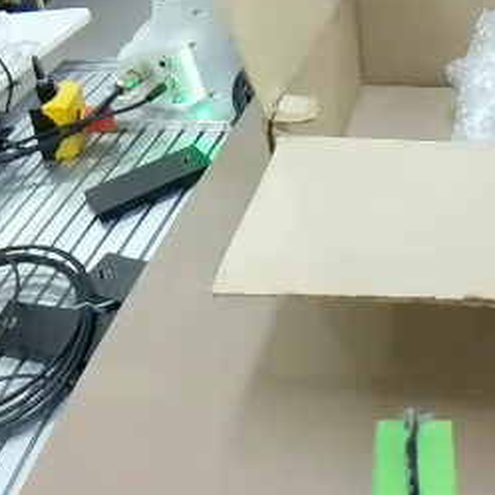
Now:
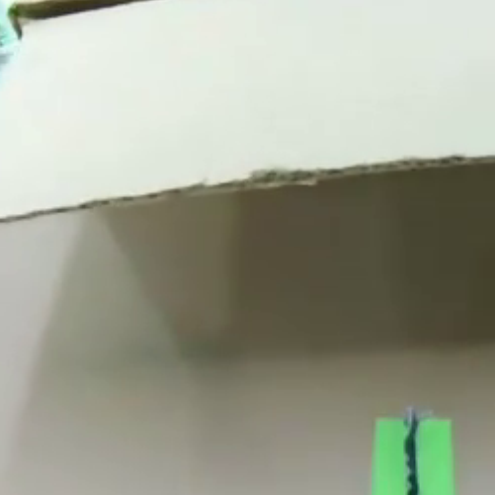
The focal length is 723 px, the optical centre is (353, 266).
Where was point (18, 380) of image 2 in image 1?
[237, 388]
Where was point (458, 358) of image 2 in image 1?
out of view
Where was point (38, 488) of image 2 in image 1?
[253, 463]
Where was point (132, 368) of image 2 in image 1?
[329, 391]
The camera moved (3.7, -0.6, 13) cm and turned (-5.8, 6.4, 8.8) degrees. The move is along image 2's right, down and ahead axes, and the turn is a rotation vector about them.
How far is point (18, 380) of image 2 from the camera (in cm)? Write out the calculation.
In image 1: (237, 388)
Lens distortion: too large to triangulate
Depth ≈ 28.2 cm
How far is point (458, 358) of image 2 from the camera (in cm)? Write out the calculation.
In image 1: out of view, so can't triangulate
Depth ≈ 24.8 cm
